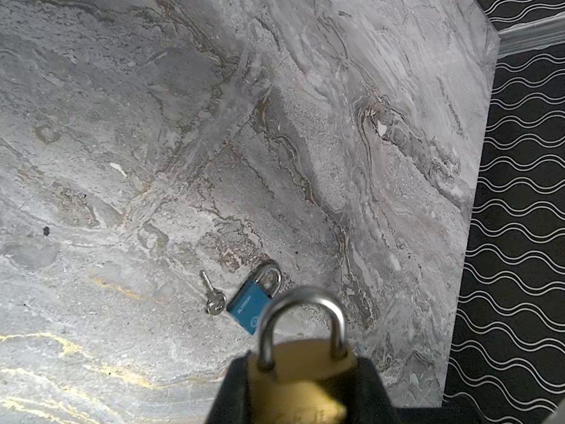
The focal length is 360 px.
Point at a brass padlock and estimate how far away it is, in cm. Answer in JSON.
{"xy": [301, 372], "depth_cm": 8.2}
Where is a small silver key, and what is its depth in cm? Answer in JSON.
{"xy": [215, 296], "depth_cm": 33.7}
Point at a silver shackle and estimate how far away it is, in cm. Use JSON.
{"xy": [265, 338], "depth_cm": 8.2}
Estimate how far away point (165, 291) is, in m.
0.308
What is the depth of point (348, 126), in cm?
45.1
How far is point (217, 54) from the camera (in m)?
0.336
